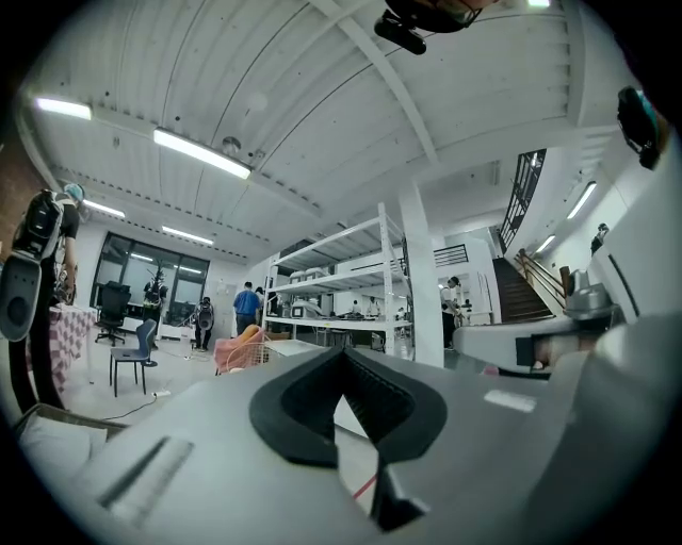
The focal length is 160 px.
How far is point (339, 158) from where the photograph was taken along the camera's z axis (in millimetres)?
1770

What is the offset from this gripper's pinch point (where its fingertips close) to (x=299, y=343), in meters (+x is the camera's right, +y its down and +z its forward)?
(-0.626, 1.126, 2.238)

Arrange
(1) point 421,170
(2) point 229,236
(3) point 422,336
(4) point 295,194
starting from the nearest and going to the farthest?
(3) point 422,336 → (1) point 421,170 → (4) point 295,194 → (2) point 229,236

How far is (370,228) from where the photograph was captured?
56.53 inches

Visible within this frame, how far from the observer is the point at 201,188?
202.0 centimetres

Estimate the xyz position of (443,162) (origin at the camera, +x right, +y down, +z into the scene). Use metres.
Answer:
(1.233, -1.257, 1.494)

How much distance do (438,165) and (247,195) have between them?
2.795 meters

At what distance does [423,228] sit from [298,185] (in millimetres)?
1838

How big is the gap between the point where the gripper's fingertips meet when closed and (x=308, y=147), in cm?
214.3

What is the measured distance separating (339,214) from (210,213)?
2638 mm

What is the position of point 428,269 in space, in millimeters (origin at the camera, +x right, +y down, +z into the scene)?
(834, 13, 1384)

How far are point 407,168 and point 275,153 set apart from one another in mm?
1670

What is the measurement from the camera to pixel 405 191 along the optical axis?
1676mm

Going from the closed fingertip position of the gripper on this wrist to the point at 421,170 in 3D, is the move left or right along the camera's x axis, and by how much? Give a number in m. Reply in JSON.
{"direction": "right", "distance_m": 0.982}

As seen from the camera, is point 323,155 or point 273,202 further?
point 273,202

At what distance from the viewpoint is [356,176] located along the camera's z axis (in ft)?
6.713

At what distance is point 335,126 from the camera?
136.1 cm

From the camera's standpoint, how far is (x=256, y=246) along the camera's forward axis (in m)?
4.110

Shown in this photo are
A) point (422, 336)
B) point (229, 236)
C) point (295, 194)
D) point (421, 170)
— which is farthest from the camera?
point (229, 236)

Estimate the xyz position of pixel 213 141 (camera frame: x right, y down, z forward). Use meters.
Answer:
(-1.515, -1.541, 1.321)

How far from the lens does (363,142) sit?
5.059ft

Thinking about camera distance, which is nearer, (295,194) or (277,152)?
(277,152)

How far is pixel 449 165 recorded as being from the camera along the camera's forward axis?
1.467 m

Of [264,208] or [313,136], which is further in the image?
[264,208]

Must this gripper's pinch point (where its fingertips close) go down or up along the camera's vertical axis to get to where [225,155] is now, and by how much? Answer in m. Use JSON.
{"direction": "up", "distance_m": 1.244}

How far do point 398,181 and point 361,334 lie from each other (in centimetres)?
202.2

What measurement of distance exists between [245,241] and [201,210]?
140.4 cm
